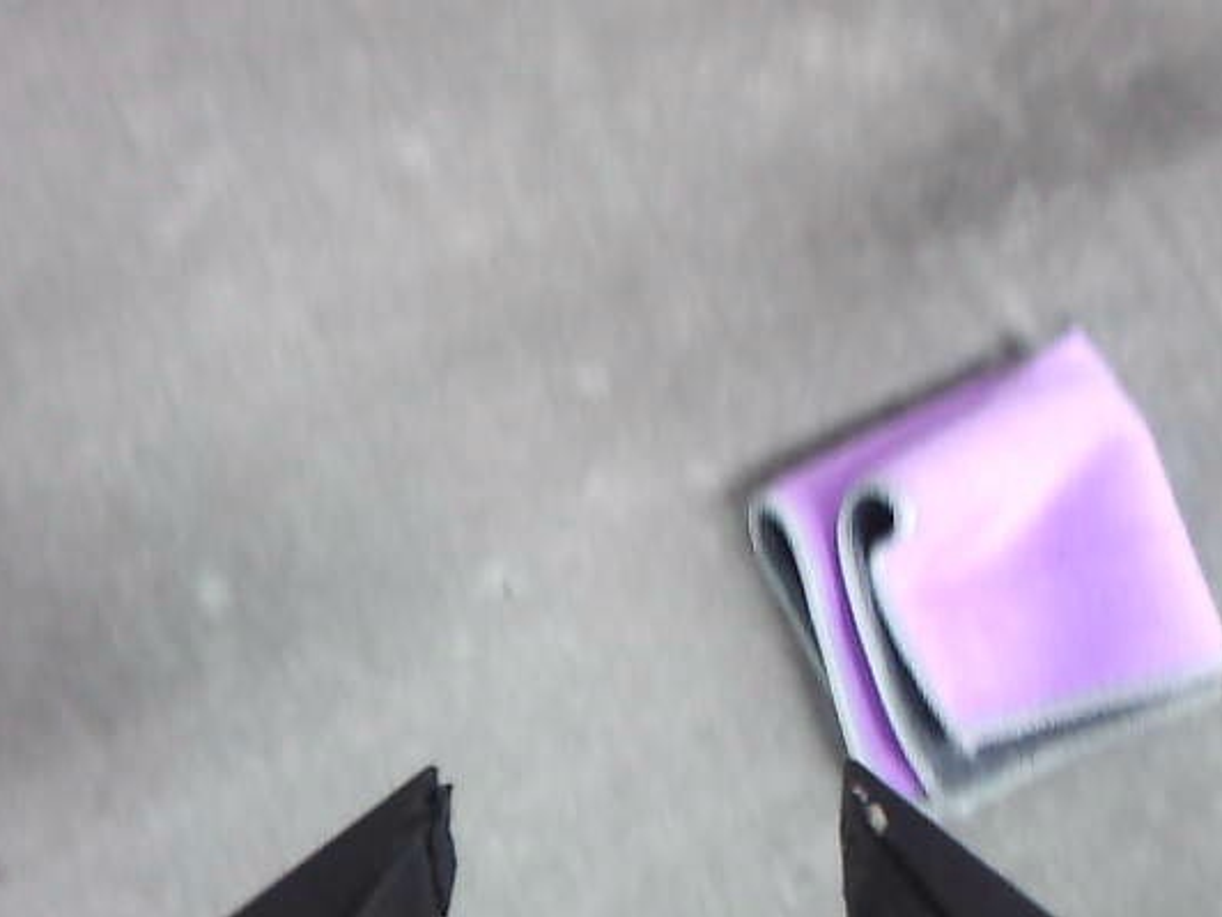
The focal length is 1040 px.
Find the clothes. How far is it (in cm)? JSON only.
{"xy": [1007, 561], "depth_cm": 34.0}
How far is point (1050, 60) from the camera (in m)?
0.40
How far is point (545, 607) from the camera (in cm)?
31.6
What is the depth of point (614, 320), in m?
0.34
